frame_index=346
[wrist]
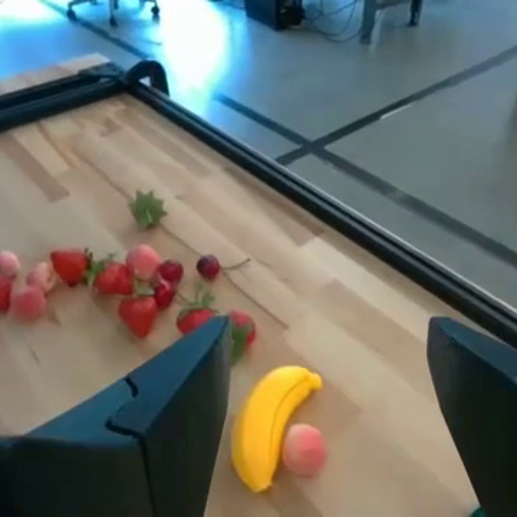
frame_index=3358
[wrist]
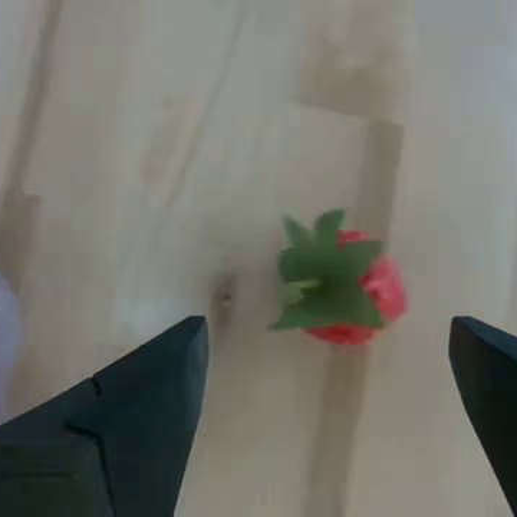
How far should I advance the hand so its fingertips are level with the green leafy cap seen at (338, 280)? 2.4 cm.
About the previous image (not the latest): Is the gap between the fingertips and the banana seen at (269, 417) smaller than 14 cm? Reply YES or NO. NO.
